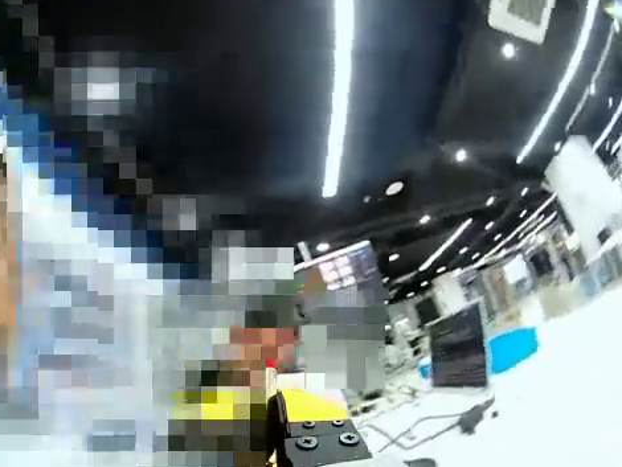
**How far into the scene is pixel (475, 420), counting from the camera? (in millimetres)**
452mm

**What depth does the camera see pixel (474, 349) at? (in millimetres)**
676mm

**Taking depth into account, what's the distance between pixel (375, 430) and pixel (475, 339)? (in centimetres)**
41.9cm

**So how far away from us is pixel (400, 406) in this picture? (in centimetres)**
90.4cm

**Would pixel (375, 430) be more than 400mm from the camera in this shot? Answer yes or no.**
yes

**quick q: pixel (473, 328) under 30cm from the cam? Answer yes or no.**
no

